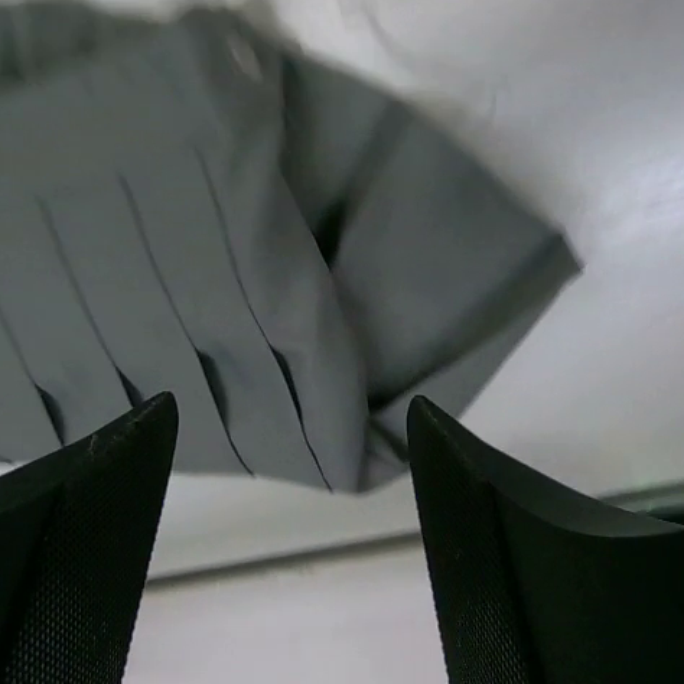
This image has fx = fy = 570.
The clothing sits 13 cm from the gripper's fingertips.
